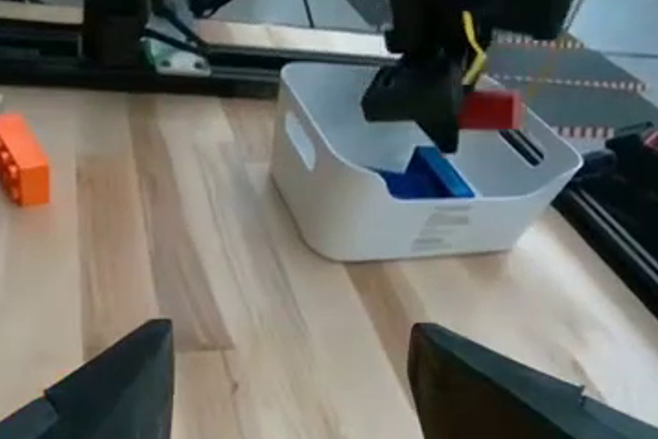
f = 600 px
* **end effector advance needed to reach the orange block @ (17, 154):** 29 centimetres
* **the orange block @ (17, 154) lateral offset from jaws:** 16 centimetres to the left
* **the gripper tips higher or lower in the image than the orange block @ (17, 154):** lower
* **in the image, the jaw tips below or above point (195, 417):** above
